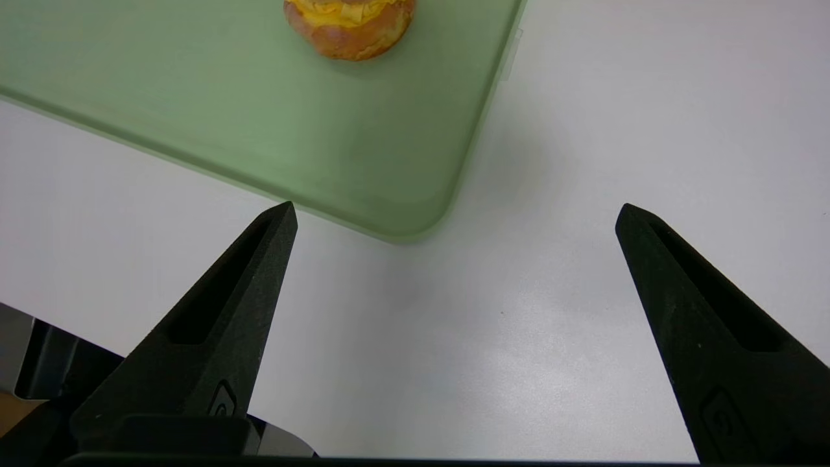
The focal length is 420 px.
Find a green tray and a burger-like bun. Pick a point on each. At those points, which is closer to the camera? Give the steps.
Green tray: pixel (189, 76), depth ≈ 27.2 cm
Burger-like bun: pixel (353, 30), depth ≈ 22.0 cm
Compare the depths: 22.0 < 27.2
Closer to the camera: burger-like bun
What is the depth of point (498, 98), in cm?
24.7
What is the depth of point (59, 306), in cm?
29.5
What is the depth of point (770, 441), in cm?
6.4
